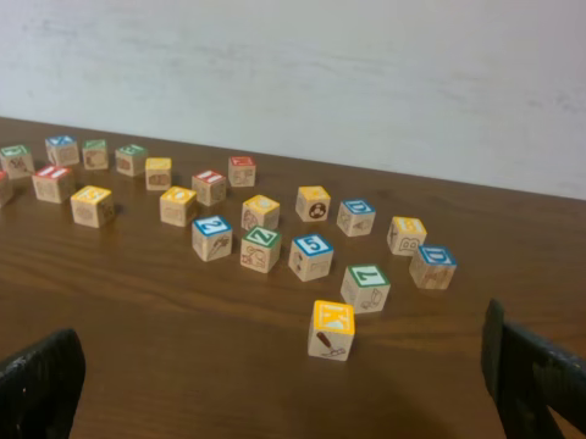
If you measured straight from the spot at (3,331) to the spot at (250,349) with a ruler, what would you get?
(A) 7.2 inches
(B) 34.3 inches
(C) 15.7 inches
A
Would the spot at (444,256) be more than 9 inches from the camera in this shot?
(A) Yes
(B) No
A
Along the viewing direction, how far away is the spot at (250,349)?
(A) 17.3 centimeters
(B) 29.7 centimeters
B
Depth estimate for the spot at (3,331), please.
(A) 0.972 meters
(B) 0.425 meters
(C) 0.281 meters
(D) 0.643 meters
C
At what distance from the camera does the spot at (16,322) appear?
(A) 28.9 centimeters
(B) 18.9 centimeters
A
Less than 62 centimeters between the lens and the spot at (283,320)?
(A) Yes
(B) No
A
